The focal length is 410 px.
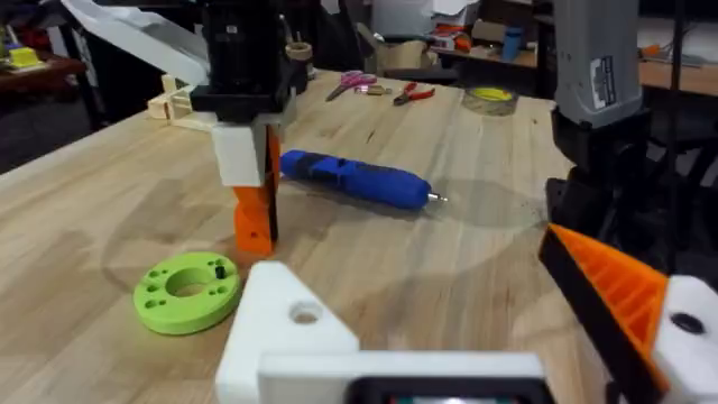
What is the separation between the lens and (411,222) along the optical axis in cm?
48.6

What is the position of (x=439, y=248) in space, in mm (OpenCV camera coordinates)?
(91, 46, 448)

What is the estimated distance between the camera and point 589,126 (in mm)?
388

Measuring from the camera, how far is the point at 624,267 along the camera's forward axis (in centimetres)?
16.7

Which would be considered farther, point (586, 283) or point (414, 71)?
point (414, 71)

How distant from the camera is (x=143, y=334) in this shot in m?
0.339

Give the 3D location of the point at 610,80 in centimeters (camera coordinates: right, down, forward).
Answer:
(23.2, -11.5, 37.2)

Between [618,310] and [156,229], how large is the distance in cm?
44.3

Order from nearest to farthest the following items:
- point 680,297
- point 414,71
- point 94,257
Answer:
1. point 680,297
2. point 94,257
3. point 414,71

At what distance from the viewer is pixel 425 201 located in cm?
49.0

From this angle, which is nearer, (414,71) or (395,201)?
(395,201)

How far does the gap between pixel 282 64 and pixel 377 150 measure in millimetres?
333

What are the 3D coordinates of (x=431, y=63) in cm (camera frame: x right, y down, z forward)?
(29.8, -56.3, 161.2)

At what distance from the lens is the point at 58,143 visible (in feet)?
8.106

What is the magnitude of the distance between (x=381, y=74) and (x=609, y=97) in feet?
3.370

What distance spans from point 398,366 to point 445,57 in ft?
6.663

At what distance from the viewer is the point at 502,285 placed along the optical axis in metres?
0.402

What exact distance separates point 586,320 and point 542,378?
75 mm

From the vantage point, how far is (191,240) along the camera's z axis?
1.455 ft

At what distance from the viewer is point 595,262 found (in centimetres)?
17.1

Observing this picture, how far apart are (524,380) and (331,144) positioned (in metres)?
0.576

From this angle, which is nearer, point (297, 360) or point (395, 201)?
point (297, 360)

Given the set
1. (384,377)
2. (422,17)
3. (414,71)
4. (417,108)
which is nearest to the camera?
(384,377)
